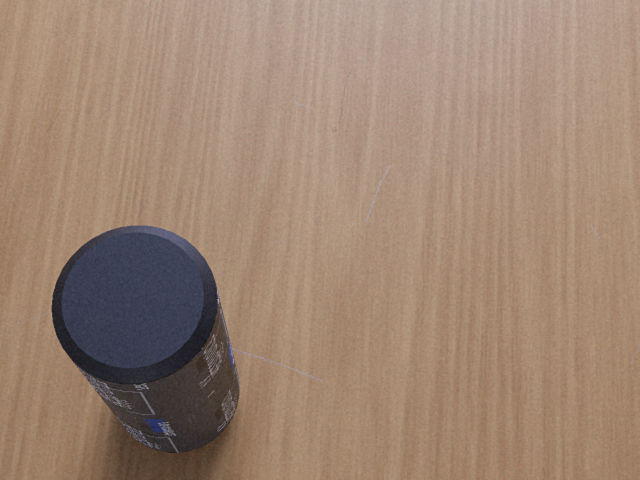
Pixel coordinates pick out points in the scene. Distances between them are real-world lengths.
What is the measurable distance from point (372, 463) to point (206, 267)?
150mm

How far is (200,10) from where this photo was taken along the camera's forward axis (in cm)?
55.4

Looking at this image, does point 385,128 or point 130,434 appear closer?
point 130,434

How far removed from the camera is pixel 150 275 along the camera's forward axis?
366 millimetres

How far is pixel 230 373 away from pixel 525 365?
13.6cm

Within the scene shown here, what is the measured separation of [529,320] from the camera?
1.647ft

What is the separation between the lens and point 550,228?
51.7 centimetres

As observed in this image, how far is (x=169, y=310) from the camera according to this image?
36.2 cm

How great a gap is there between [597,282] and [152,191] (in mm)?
203

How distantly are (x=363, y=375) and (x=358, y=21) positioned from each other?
0.174m

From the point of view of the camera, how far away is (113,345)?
1.176ft

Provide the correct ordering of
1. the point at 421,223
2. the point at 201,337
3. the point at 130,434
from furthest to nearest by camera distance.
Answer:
the point at 421,223 → the point at 130,434 → the point at 201,337

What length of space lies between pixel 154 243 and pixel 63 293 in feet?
0.107

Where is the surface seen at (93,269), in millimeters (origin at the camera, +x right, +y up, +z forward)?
(-72, -9, 367)

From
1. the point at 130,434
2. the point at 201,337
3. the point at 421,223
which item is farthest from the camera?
the point at 421,223

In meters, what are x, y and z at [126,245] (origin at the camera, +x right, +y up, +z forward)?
(-0.062, -0.002, 0.370)

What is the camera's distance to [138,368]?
1.169 ft

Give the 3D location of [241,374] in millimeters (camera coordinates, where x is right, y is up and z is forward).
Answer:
(-34, -58, 492)

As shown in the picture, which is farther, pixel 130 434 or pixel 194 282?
pixel 130 434

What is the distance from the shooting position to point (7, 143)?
1.735 ft

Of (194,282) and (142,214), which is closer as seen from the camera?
(194,282)

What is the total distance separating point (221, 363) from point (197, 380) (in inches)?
0.83

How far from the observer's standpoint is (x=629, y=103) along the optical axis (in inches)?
21.22
